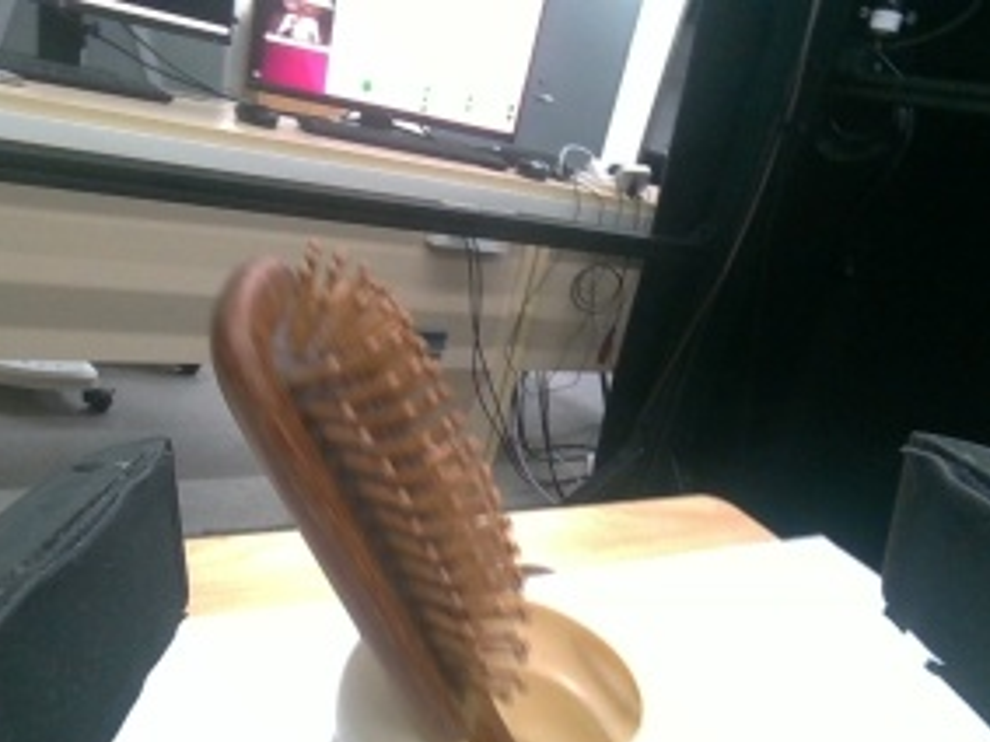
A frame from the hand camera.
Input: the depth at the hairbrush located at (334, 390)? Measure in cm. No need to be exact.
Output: 15 centimeters
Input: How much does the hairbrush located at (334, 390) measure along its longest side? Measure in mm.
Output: 117 millimeters
